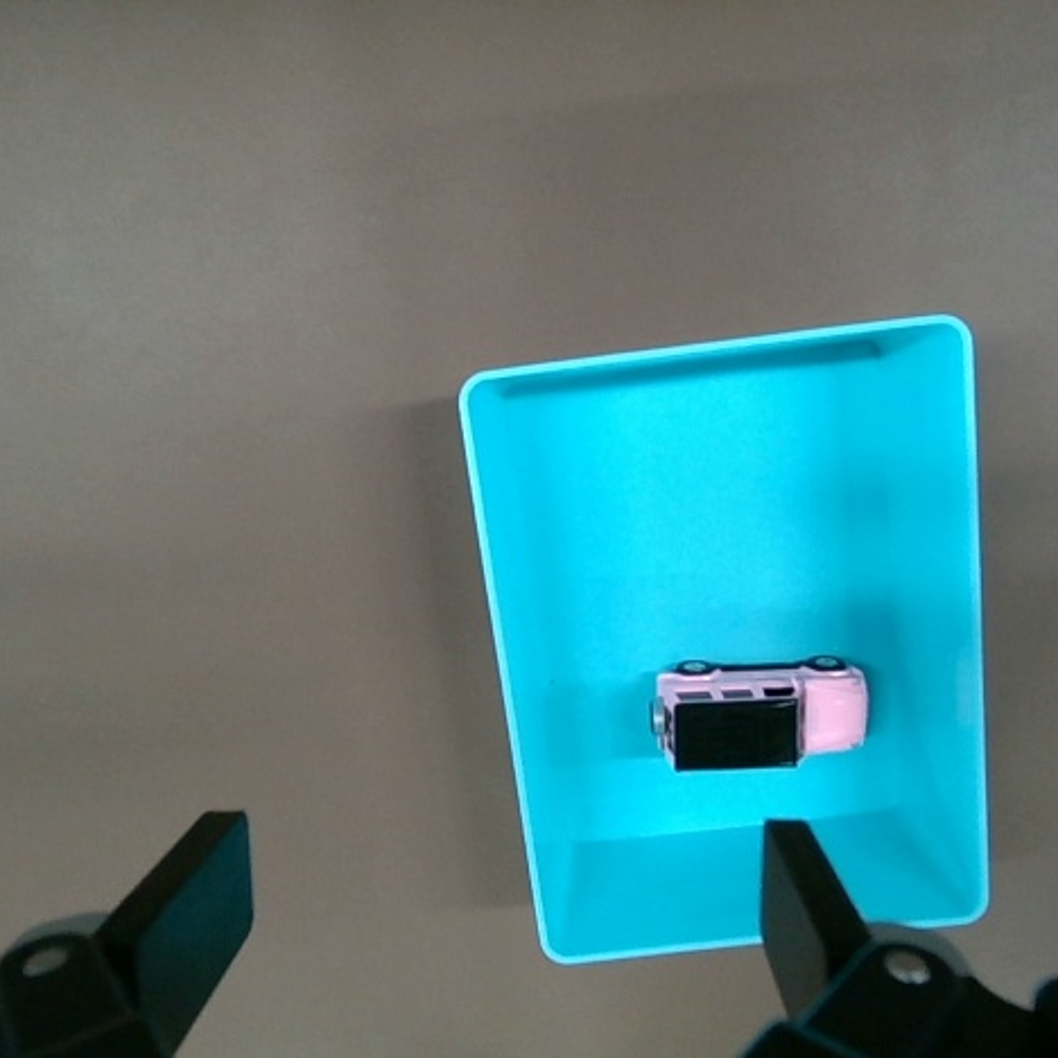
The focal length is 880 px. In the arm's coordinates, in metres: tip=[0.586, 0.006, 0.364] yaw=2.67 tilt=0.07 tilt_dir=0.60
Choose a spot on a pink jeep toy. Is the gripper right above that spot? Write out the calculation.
Pink jeep toy: pixel (778, 713)
Where the gripper would land: (565, 513)
Offset right in the picture: about 0.118 m
Offset up in the picture: about -0.104 m
Picture right, in the arm's axes = (cos(yaw), sin(yaw)) = (cos(2.67), sin(2.67)) = (-0.891, 0.454)
Picture up, in the arm's axes = (-sin(yaw), cos(yaw)) = (-0.454, -0.891)
Move = offset right * picture right + offset up * picture up = 0.118 * (-0.891, 0.454) + (-0.104) * (-0.454, -0.891) = (-0.058, 0.146) m
Target = tip + move = (0.586, 0.006) + (-0.058, 0.146) = (0.528, 0.152) m
Length of the move = sqrt((-0.058)^2 + 0.146^2) = 0.157 m
Lined up (within 0.02 m)? 0.157 >= 0.02, so no
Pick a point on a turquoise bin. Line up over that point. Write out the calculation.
Turquoise bin: pixel (758, 498)
Where the gripper would land: (565, 513)
Offset right in the picture: about 0.114 m
Offset up in the picture: about 0.008 m
Picture right, in the arm's axes = (cos(yaw), sin(yaw)) = (cos(2.67), sin(2.67)) = (-0.891, 0.454)
Picture up, in the arm's axes = (-sin(yaw), cos(yaw)) = (-0.454, -0.891)
Move = offset right * picture right + offset up * picture up = 0.114 * (-0.891, 0.454) + 0.008 * (-0.454, -0.891) = (-0.105, 0.045) m
Target = tip + move = (0.586, 0.006) + (-0.105, 0.045) = (0.481, 0.051) m
Length of the move = sqrt((-0.105)^2 + 0.045^2) = 0.114 m
Lined up to begin with (within 0.02 m)? 0.114 >= 0.02, so no
